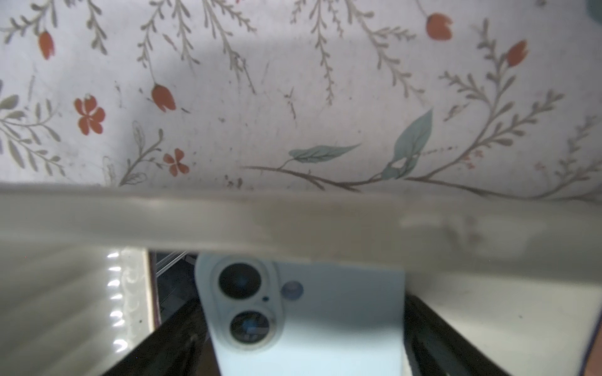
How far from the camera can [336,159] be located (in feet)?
0.291

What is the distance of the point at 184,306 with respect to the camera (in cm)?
8.6

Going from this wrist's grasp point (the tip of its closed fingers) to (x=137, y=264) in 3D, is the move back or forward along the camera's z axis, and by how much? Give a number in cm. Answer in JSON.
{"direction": "forward", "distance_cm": 1.8}

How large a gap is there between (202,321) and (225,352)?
1.9 cm

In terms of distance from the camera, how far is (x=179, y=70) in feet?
0.291

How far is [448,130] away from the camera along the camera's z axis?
3.19 inches

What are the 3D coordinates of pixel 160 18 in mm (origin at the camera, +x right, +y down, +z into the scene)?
(-57, -64, 85)

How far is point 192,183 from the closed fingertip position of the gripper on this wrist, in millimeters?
73

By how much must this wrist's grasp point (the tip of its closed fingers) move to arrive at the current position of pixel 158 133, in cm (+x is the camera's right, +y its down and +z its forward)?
(-6.5, -7.4, 0.1)

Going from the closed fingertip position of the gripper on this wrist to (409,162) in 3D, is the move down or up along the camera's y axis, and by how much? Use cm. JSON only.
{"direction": "up", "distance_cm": 6.0}

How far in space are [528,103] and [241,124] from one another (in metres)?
0.108

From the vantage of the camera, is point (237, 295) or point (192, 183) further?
point (192, 183)

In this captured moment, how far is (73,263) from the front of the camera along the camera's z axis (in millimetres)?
95

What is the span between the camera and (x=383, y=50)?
7.8 centimetres

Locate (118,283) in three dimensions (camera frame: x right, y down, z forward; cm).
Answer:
(-10.0, 4.9, 11.5)

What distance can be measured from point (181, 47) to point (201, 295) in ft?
0.300

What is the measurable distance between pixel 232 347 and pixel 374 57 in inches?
4.43

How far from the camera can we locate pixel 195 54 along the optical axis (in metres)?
0.086

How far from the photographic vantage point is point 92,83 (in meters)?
0.095

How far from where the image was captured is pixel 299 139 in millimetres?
89

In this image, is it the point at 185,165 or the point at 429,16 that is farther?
the point at 185,165

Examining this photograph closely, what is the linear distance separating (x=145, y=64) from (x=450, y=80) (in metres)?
0.123

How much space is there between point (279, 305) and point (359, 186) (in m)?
0.053

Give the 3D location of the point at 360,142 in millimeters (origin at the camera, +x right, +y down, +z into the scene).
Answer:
(24, -17, 86)
